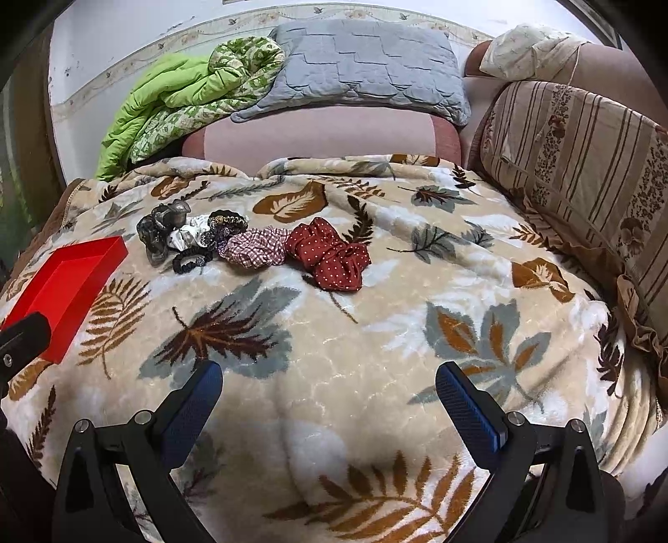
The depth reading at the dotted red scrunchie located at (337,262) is 26.5 centimeters.
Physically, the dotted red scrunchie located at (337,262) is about 8.7 centimeters in length.
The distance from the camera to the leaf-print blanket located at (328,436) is 15.7 centimeters.
